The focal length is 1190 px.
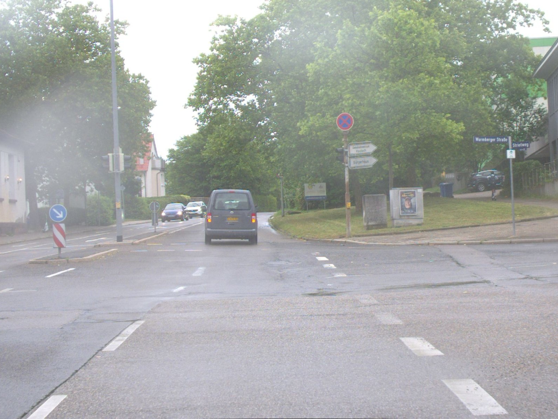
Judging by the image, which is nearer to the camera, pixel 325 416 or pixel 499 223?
pixel 325 416

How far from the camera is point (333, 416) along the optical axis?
27.5 ft

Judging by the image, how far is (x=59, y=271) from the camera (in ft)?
91.7

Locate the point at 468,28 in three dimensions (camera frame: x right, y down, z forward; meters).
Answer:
(11.92, -11.36, 75.17)

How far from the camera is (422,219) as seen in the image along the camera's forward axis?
43277mm

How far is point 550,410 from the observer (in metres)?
8.53

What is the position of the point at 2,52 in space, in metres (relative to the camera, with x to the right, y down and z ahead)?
(-15.79, -8.87, 68.35)

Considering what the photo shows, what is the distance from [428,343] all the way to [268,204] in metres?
26.2

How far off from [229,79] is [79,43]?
15.8 metres

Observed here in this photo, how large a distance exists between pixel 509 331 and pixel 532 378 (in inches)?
140

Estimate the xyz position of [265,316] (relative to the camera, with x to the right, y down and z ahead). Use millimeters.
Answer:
(-183, 1426, 16018)

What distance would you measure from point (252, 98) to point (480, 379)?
5217cm

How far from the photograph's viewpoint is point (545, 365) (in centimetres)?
1058

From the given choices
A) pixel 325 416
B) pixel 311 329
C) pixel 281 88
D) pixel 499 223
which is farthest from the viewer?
pixel 281 88

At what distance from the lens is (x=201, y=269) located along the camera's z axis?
90.8 ft

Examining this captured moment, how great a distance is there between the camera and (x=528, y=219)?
141 feet

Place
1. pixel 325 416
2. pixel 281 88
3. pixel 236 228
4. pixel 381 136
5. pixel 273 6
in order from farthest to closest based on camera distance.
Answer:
1. pixel 273 6
2. pixel 281 88
3. pixel 381 136
4. pixel 236 228
5. pixel 325 416

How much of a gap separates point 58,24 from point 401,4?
25188 millimetres

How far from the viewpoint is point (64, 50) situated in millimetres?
70551

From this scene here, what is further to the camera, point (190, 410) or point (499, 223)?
point (499, 223)

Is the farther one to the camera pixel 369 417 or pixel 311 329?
pixel 311 329

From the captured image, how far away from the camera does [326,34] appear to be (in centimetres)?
5742

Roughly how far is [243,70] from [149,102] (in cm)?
1458
